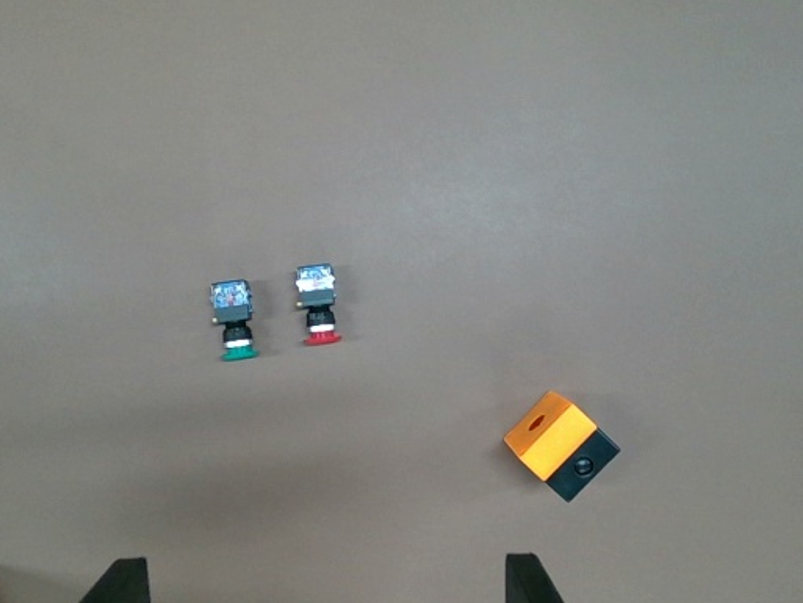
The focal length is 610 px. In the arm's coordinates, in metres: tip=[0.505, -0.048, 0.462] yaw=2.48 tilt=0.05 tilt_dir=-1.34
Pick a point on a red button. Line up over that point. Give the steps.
Red button: pixel (320, 303)
Spot straight below the gripper: (369, 363)
Error right in the picture ~ -0.048 m
Error up in the picture ~ 0.064 m
Picture right, in the arm's axes = (cos(yaw), sin(yaw)) = (cos(2.48), sin(2.48)) = (-0.789, 0.614)
Picture up, in the arm's axes = (-sin(yaw), cos(yaw)) = (-0.614, -0.789)
Move = error right * picture right + error up * picture up = -0.048 * (-0.789, 0.614) + 0.064 * (-0.614, -0.789) = (-0.001, -0.080) m
Goal = tip + move = (0.505, -0.048) + (-0.001, -0.080) = (0.504, -0.128) m
Distance to move = sqrt((-0.001)**2 + (-0.080)**2) = 0.080 m
Already lined up (within 0.02 m)? 0.080 >= 0.02, so no
